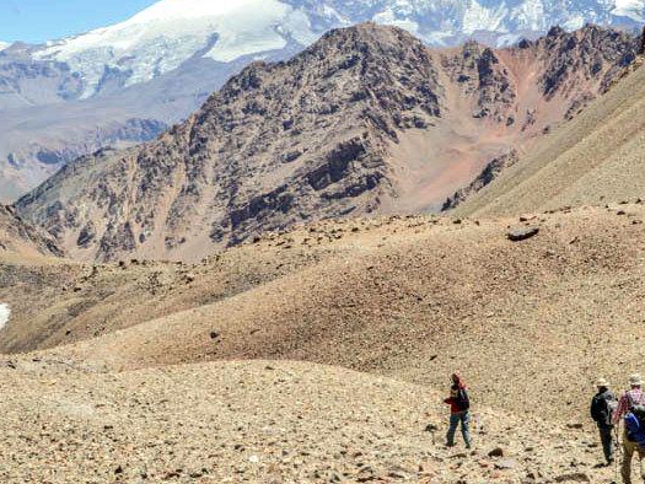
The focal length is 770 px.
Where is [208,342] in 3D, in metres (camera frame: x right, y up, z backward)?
(-4.29, -3.81, -30.01)

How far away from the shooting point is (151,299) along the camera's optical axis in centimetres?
4126

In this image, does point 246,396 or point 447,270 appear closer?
point 246,396

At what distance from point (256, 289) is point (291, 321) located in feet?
17.3

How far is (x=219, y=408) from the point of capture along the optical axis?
58.4 ft

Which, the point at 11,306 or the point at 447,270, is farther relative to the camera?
the point at 11,306

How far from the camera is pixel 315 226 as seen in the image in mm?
41745

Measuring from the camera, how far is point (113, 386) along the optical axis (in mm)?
19920

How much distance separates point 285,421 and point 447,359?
8.47 metres

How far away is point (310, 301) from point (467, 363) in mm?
8566

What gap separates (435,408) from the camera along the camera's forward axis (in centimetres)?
1875

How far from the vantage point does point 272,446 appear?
1441 cm

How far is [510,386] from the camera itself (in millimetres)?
20584

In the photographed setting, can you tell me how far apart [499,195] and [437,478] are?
224 feet

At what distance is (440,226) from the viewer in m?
34.6

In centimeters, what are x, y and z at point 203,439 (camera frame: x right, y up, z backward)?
(-225, -377, -1508)

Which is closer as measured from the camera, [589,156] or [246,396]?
[246,396]

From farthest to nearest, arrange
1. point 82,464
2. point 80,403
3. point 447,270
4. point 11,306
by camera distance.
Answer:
point 11,306 → point 447,270 → point 80,403 → point 82,464

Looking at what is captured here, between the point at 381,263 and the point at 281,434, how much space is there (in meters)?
15.3

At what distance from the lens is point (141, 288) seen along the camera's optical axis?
44.7 meters

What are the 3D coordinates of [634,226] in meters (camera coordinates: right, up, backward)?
(11.03, 0.54, -26.25)

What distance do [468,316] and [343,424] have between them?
1019 centimetres

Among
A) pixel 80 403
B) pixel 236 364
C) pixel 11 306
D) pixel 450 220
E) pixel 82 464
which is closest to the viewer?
pixel 82 464
